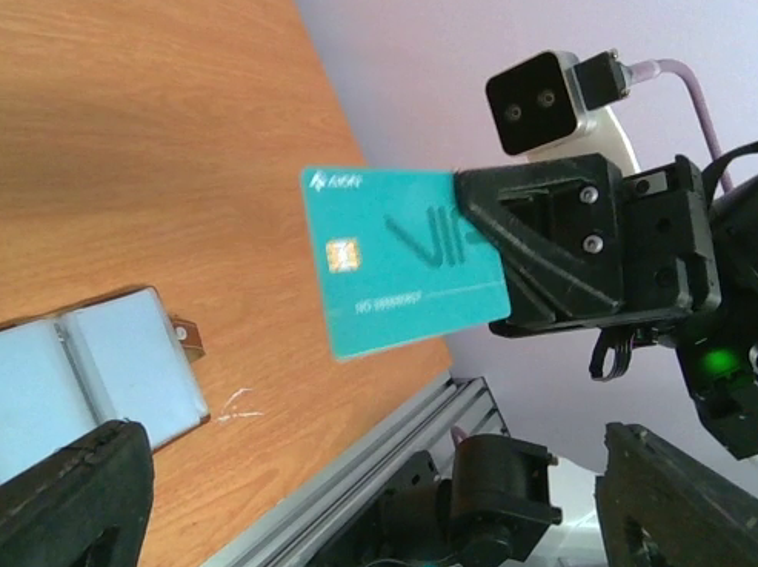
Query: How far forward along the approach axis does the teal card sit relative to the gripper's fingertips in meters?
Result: About 0.089 metres
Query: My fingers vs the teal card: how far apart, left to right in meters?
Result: Right: 0.009 metres
